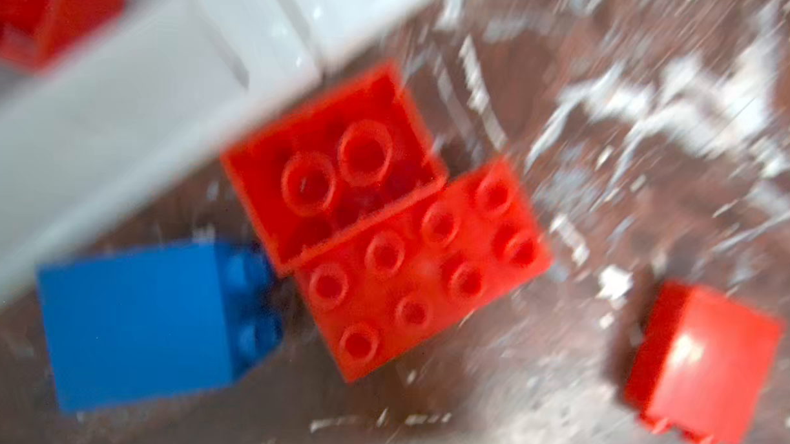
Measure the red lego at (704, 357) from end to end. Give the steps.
Physical size ≈ 3.9 cm
Opposite edges: (677, 428), (727, 298)
Size in pixels = √((727 − 677)² + (428 − 298)²) = 139 px
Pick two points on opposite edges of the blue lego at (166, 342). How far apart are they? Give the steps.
Physical size ≈ 3.2 cm
Opposite edges: (150, 248), (175, 395)
Size in pixels = √((175 − 150)² + (395 − 248)²) = 149 px
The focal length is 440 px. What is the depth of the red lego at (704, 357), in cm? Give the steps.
Distance = focal length × physical size ÷ size in pixels = 440 × 3.9 ÷ 139 = 12.3 cm
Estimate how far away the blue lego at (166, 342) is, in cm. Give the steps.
Distance = focal length × physical size ÷ size in pixels = 440 × 3.2 ÷ 149 = 9.4 cm
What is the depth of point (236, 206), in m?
0.130
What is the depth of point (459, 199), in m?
0.116
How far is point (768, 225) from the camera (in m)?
0.146
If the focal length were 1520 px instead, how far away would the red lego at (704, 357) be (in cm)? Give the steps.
Distance = focal length × physical size ÷ size in pixels = 1520 × 3.9 ÷ 139 = 42.6 cm
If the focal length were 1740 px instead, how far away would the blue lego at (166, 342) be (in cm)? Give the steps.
Distance = focal length × physical size ÷ size in pixels = 1740 × 3.2 ÷ 149 = 37.4 cm
